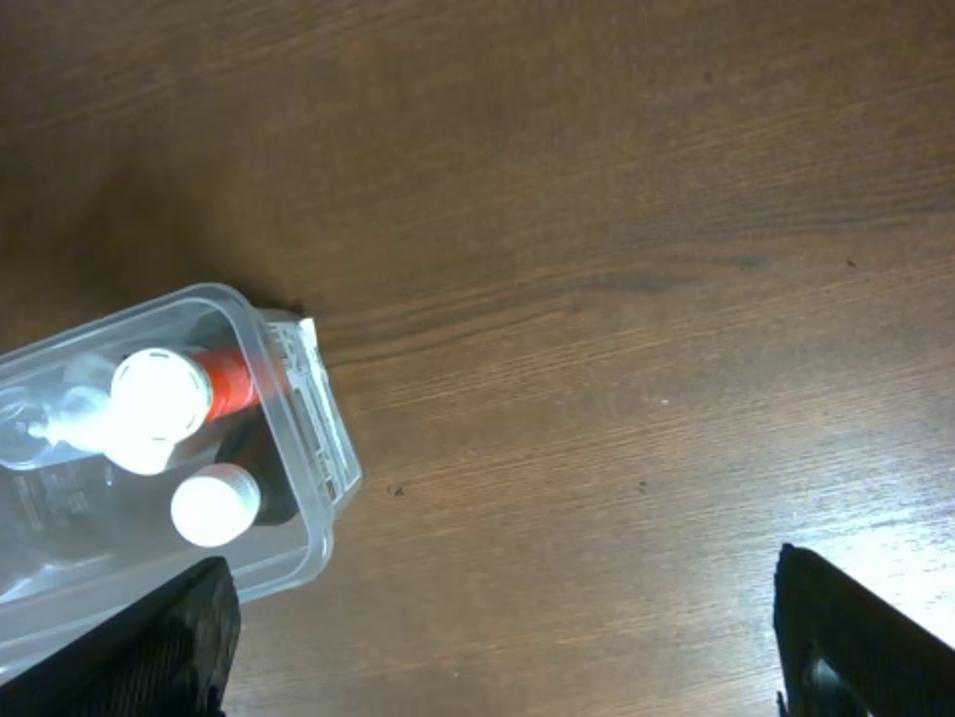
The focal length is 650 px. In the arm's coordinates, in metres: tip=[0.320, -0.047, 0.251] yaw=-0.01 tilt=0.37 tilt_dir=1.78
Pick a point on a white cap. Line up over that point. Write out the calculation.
White cap: at (217, 494)
Going straight down, the gripper lands at: (522, 389)
Gap right in the picture: about -0.118 m
Gap up in the picture: about -0.030 m
Picture right, in the arm's axes = (cos(yaw), sin(yaw)) = (cos(-0.01), sin(-0.01)) = (1.000, -0.010)
Picture up, in the arm's axes = (-sin(yaw), cos(yaw)) = (0.010, 1.000)
Move = gap right * picture right + gap up * picture up = -0.118 * (1.000, -0.010) + (-0.030) * (0.010, 1.000) = (-0.118, -0.029) m
Goal = tip + move = (0.320, -0.047) + (-0.118, -0.029) = (0.202, -0.076) m
Length of the move = sqrt((-0.118)^2 + (-0.029)^2) = 0.122 m
Lined up before moving (within 0.02 m)? 0.122 >= 0.02, so no
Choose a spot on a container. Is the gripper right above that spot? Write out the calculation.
Container: at (4, 548)
Going straight down, the gripper lands at: (522, 389)
Gap right in the picture: about -0.318 m
Gap up in the picture: about -0.103 m
Picture right, in the arm's axes = (cos(yaw), sin(yaw)) = (cos(-0.01), sin(-0.01)) = (1.000, -0.010)
Picture up, in the arm's axes = (-sin(yaw), cos(yaw)) = (0.010, 1.000)
Move = gap right * picture right + gap up * picture up = -0.318 * (1.000, -0.010) + (-0.103) * (0.010, 1.000) = (-0.319, -0.100) m
Goal = tip + move = (0.320, -0.047) + (-0.319, -0.100) = (0.001, -0.147) m
Length of the move = sqrt((-0.319)^2 + (-0.100)^2) = 0.334 m
Lined up (within 0.02 m)? 0.334 >= 0.02, so no
